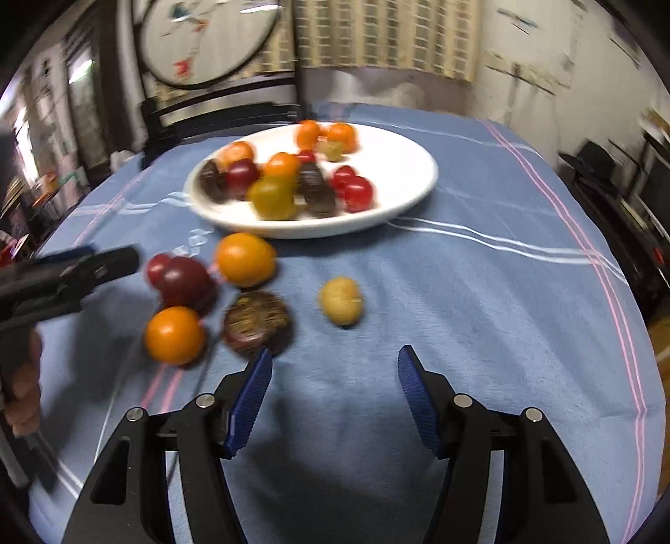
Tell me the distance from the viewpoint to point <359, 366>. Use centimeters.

About 13.5 cm.

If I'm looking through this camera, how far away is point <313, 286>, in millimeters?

Its depth is about 171 mm.

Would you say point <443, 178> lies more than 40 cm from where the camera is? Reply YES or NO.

NO

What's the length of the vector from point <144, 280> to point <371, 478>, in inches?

Around 8.9 in.

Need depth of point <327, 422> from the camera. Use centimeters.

Approximately 11.5 cm.

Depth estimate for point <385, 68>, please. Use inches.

The depth is 27.2 in.

